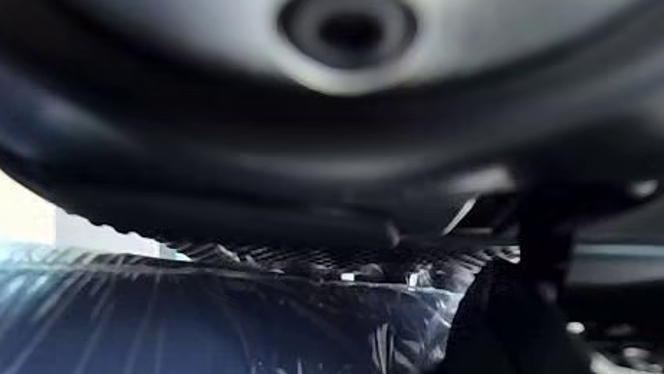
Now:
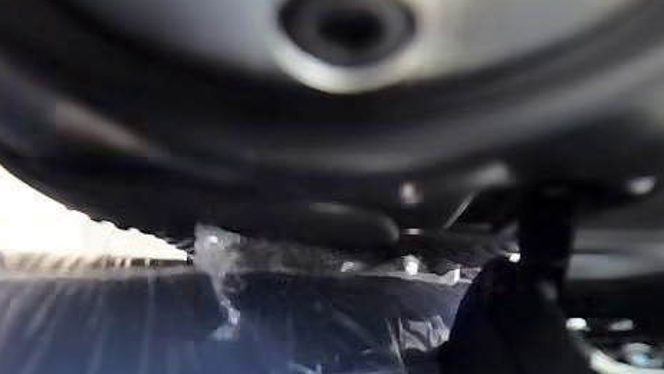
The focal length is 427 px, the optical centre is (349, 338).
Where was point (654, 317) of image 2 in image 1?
on the gripper
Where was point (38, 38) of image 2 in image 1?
on the gripper
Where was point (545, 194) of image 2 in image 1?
on the gripper
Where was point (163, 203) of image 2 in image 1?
on the gripper
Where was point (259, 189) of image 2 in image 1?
on the gripper
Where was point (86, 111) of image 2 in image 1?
on the gripper
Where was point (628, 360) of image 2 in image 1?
on the gripper
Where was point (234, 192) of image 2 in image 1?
on the gripper
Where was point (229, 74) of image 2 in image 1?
on the gripper
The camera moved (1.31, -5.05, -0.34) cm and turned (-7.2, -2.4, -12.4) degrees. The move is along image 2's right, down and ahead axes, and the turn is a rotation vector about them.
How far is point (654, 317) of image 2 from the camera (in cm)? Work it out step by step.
In image 1: it moves with the camera, so can't triangulate
Estimated depth ≈ 5.1 cm
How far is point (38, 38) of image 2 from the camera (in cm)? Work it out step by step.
In image 1: it moves with the camera, so can't triangulate
Estimated depth ≈ 4.2 cm
